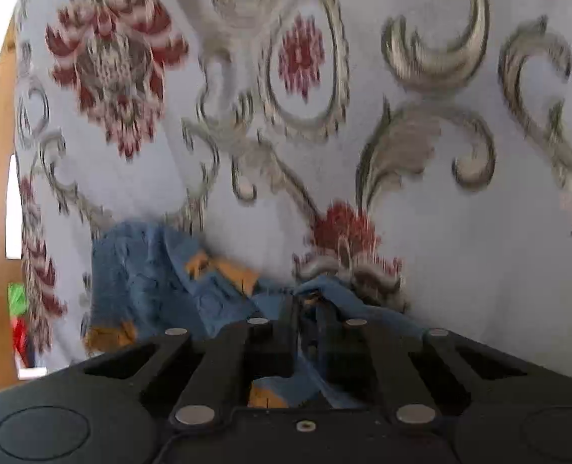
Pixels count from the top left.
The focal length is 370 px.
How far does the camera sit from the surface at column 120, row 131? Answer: 28.7 centimeters
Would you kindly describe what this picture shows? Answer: A dark gripper is reaching towards a crumpled blue cloth with orange-tan patches that lies on a patterned silvery fabric.
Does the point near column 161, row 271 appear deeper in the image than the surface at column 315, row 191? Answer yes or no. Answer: yes
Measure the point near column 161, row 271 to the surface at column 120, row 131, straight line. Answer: 12.7 centimeters
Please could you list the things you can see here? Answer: I can see a crumpled blue cloth with orange-tan patches, a patterned silvery fabric and a black gripper.
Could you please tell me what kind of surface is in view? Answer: It is a silvery-grey fabric surface with an ornate red and beige pattern.
